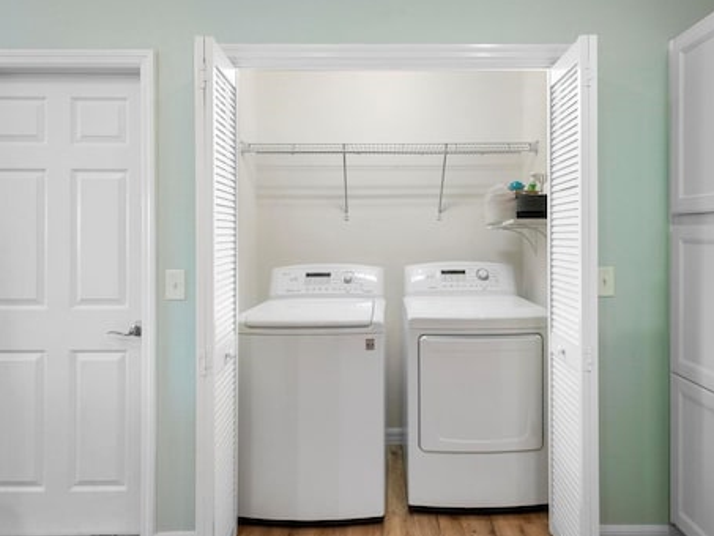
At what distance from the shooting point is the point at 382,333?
2405 mm

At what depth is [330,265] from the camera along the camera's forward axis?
3.12 m

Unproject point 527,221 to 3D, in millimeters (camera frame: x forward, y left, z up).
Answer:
(2628, -823, 225)

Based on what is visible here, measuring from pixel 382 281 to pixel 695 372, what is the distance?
64.2 inches

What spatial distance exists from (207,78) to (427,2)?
920mm

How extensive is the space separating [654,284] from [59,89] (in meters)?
2.51

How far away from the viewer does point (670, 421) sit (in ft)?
7.03

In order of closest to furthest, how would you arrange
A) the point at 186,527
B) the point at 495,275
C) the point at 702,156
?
1. the point at 702,156
2. the point at 186,527
3. the point at 495,275

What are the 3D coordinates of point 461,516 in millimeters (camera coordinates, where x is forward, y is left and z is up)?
(2523, -475, -1122)

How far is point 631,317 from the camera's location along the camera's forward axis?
2149 mm

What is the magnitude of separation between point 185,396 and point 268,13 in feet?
5.02

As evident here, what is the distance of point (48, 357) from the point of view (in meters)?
2.35

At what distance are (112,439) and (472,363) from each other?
1541 millimetres

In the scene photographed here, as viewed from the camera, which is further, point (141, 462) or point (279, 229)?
point (279, 229)

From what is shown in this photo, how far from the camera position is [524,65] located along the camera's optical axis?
84.5 inches

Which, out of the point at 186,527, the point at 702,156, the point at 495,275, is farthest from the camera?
the point at 495,275

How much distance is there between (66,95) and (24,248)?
64cm

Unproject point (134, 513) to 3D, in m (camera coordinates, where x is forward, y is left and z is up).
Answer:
(2.36, 0.90, -1.00)

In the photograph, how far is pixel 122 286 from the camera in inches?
91.7

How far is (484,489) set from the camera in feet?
8.21

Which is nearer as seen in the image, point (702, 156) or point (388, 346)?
point (702, 156)

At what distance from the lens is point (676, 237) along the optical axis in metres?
2.08
